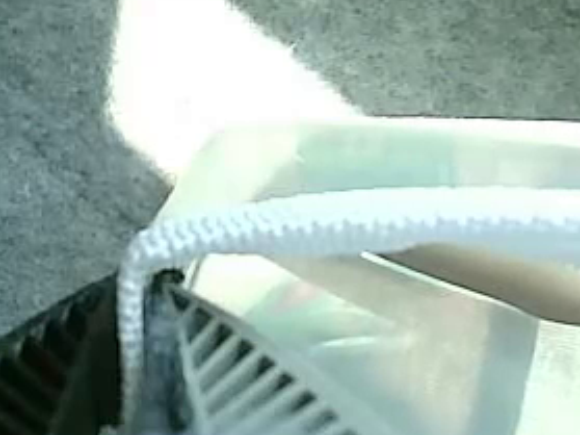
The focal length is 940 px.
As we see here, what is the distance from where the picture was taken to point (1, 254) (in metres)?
0.280

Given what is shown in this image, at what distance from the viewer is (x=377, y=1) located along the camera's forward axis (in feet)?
1.108

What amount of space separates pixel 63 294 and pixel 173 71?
8.4cm

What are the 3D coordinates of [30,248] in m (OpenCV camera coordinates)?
(-0.080, 0.010, 0.283)

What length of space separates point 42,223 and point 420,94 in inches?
5.42

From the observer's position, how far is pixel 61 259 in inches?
11.22

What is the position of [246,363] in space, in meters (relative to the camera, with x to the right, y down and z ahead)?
(-0.005, 0.018, 0.116)

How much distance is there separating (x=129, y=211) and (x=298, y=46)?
8.4 centimetres

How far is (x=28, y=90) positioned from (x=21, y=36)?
1.9 centimetres

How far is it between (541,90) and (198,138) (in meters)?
0.125

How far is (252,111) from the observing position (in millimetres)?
316

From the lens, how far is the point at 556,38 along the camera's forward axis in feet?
1.156

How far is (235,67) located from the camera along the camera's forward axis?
1.040 feet

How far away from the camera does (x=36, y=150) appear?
0.291 meters

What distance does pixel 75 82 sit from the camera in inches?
11.83

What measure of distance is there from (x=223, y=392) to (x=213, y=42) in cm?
22.2

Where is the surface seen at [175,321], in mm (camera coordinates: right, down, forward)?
(-15, 14, 126)

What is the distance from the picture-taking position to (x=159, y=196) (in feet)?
0.978
